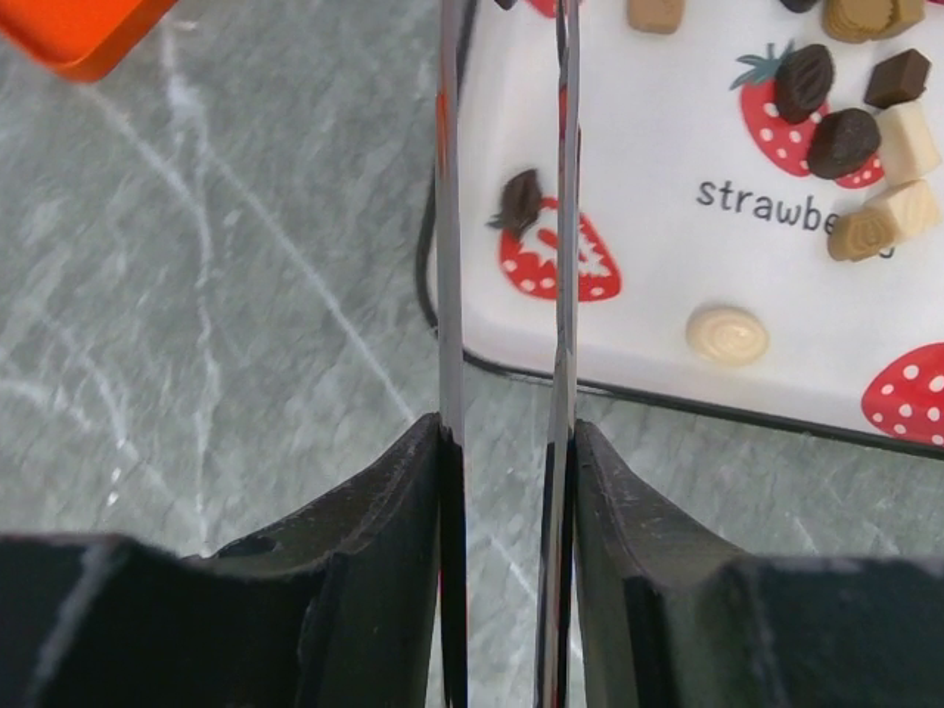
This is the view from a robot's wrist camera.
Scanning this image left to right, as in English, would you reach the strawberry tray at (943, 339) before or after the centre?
after
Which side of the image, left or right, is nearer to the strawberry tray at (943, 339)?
right
